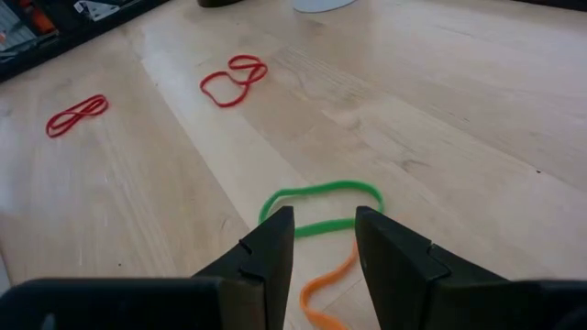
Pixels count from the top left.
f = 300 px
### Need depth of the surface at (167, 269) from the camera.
Approximately 17.6 centimetres.

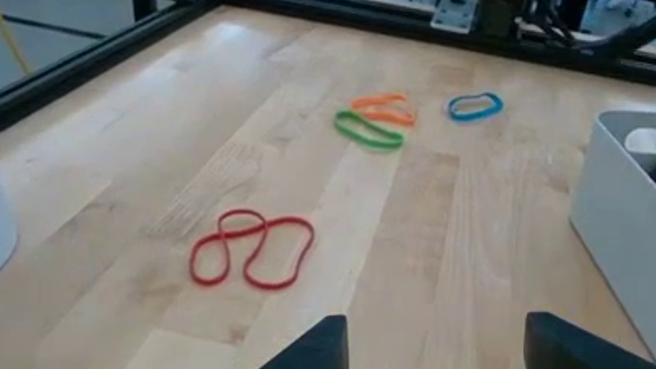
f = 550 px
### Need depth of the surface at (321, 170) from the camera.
Approximately 42.7 centimetres.

